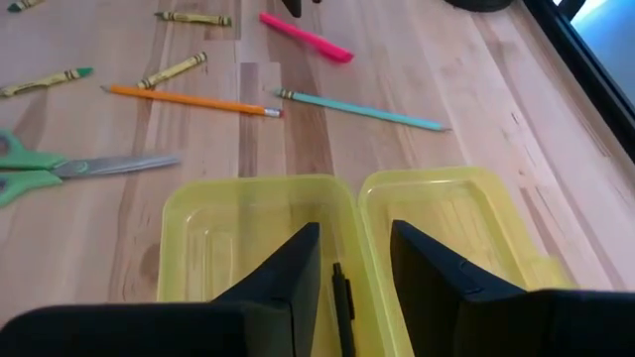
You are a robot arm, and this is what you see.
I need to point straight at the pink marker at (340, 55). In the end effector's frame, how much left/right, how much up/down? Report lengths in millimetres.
Go 9 mm to the right and 59 mm up.
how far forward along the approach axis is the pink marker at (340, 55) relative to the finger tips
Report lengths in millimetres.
About 302 mm.
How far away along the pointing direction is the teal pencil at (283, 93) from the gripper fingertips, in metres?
I'd say 0.252 m.
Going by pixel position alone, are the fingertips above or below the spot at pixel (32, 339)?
In the photo, the fingertips are above the spot at pixel (32, 339).
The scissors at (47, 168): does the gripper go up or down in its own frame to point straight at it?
In gripper coordinates, the vertical direction toward the scissors at (47, 168) is down.
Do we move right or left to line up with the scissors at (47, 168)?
Confirmed: left.
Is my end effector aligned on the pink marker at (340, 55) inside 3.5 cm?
No
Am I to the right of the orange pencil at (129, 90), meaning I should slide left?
Yes
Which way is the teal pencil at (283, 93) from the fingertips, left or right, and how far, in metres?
It's 0.053 m to the left.
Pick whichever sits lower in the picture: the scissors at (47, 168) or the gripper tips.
In the picture, the gripper tips appear lower than the scissors at (47, 168).
